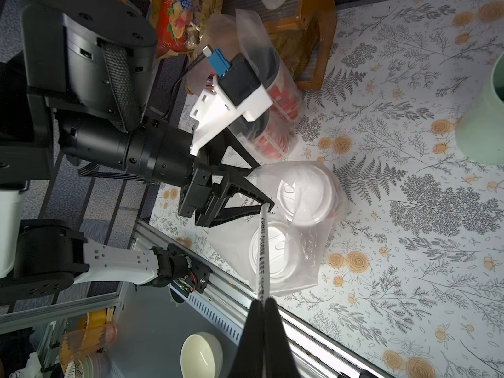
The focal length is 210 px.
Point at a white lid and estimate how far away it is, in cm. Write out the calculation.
Position in the image: (313, 180)
Endpoints: (282, 208), (332, 185)
Size in pixels = √((332 - 282)² + (208 - 185)²) = 55 px
Physical size ≈ 8.1 cm
Distance from the camera = focal length × physical size / size in pixels = 210 × 8.1 / 55 = 30.9 cm
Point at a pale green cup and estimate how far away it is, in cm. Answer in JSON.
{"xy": [500, 134], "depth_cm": 28.2}
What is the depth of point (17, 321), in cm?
57.4
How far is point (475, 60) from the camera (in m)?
0.387
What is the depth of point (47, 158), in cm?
16.8
